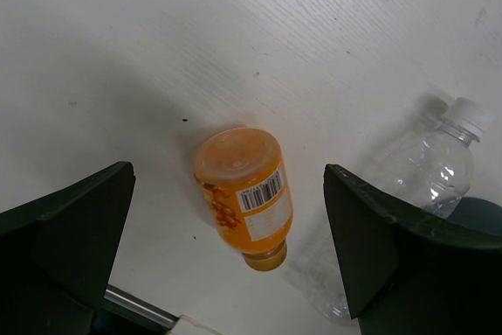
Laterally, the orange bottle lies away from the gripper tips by 6 millimetres right.
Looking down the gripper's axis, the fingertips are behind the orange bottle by 37 millimetres.
